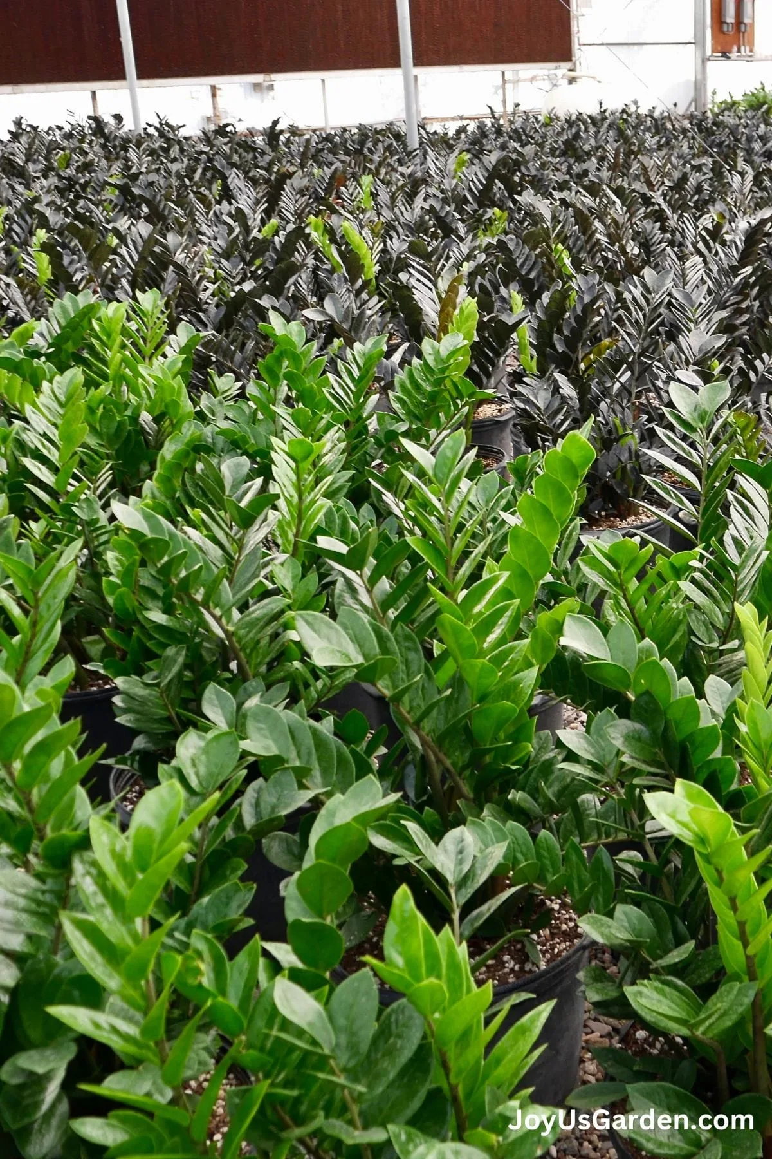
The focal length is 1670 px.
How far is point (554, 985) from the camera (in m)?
1.49
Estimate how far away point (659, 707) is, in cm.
132.2
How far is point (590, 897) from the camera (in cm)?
132.2
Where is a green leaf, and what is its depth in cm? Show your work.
Pixel: (105, 1031)
Edges: (46, 1006), (157, 1056)
Apparent size = √((157 − 46)² + (1056 − 1006)²) = 122 px
Actual size ≈ 7.3 cm
Distance from the camera = focal length × actual size / apparent size = 1670 × 7.3 / 122 = 99.9 cm
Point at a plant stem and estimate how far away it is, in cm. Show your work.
Pixel: (451, 1089)
Edges: (431, 1022), (462, 1141)
Apparent size = √((462 − 431)² + (1141 − 1022)²) = 123 px
Actual size ≈ 8.0 cm
Distance from the camera = focal length × actual size / apparent size = 1670 × 8.0 / 123 = 108.6 cm
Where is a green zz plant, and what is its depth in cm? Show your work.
Pixel: (468, 627)
Edges: (433, 805), (569, 436)
Apparent size = √((569 − 433)² + (805 − 436)²) = 393 px
Actual size ≈ 34.1 cm
Distance from the camera = focal length × actual size / apparent size = 1670 × 34.1 / 393 = 144.9 cm
